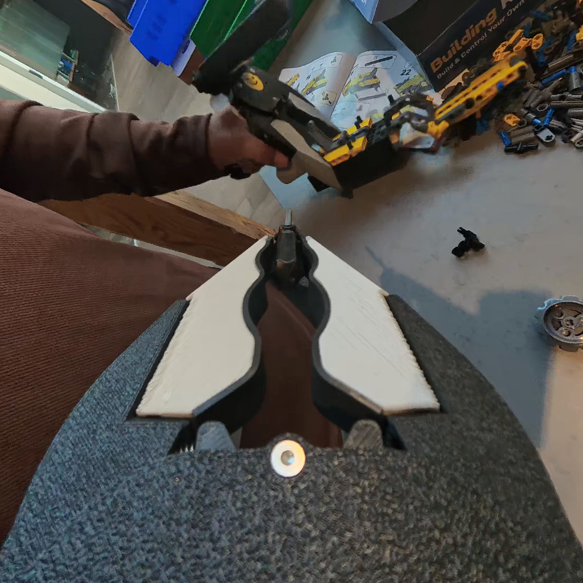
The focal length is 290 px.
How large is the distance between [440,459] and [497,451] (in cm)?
1.2

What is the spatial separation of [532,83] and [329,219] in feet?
0.776

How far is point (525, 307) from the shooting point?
24.0 centimetres

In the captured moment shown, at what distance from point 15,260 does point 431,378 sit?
0.817 ft

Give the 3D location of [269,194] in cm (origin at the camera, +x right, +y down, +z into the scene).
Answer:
(-11.6, -54.3, 156.2)

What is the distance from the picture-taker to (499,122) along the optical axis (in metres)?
0.270

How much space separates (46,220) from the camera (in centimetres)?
23.0

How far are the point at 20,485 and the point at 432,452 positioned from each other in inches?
7.76

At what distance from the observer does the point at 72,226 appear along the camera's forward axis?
0.251 m

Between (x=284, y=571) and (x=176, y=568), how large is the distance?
15mm

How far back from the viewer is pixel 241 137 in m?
0.328

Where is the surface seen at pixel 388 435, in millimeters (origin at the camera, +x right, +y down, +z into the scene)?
(20, 30, 64)

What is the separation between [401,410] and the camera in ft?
0.216

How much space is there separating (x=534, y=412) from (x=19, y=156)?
54.4 centimetres

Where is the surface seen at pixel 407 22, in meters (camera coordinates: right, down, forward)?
(0.122, -0.286, 0.288)

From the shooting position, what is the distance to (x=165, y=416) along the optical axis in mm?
64

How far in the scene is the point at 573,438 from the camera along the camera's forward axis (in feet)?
0.699

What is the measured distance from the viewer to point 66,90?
4.051 meters
